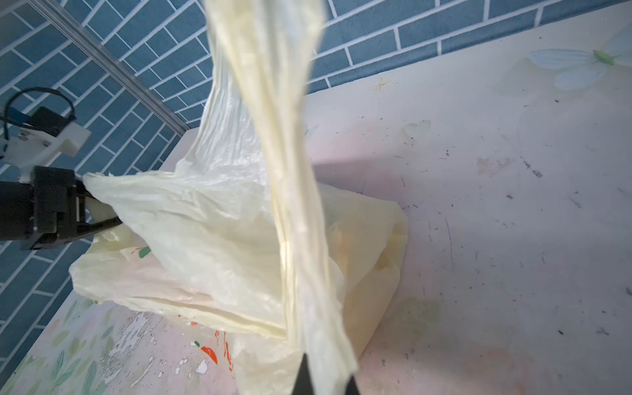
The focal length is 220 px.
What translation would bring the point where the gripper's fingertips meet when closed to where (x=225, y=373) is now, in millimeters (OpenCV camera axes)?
(-105, 124, 152)

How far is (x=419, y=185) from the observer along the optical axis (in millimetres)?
259

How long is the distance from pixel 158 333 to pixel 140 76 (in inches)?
26.66

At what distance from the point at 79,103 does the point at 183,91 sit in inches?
9.48

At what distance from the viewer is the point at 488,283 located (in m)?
0.185

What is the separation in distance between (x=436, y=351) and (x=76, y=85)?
2.968ft

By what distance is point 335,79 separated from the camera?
483mm

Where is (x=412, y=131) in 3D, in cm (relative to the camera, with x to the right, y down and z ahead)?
(12.6, -9.6, 30.6)

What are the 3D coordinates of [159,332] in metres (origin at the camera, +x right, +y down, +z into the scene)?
(-0.239, 0.174, 0.326)

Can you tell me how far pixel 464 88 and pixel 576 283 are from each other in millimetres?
248

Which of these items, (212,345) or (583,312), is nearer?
(583,312)

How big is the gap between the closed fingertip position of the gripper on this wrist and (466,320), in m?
0.150

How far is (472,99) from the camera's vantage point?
290 mm

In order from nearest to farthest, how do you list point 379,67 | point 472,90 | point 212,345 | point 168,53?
1. point 212,345
2. point 472,90
3. point 379,67
4. point 168,53

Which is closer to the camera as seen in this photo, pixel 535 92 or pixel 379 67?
pixel 535 92

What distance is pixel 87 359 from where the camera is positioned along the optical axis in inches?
14.45

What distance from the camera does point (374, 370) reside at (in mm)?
189

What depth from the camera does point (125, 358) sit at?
32.9 cm

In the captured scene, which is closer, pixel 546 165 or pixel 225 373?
pixel 546 165

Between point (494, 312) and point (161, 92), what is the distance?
0.893 metres

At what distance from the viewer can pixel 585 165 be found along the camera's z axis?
7.79 inches

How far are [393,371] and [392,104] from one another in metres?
0.330

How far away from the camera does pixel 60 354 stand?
1.354 feet

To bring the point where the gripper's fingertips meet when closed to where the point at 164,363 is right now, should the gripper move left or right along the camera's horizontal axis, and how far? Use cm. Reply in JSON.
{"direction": "left", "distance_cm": 20.7}

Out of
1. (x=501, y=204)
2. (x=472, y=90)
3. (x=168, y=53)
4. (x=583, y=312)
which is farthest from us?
(x=168, y=53)

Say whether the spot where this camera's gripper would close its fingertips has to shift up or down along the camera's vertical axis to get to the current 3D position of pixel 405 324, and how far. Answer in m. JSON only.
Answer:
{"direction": "down", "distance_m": 0.047}

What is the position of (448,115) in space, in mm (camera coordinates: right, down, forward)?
(168, -113, 293)
